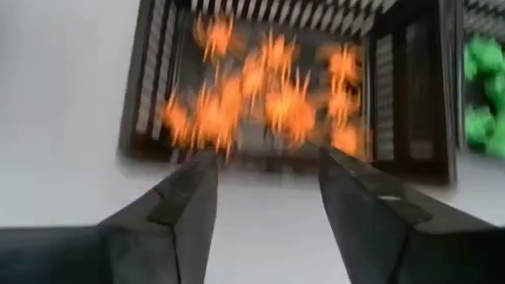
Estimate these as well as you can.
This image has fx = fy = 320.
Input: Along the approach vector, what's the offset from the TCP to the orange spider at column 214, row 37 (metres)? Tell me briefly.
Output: 0.109 m or so.
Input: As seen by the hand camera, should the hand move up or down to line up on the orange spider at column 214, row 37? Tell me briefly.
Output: That's a move up.
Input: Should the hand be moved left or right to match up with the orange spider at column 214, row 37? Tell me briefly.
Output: Left!
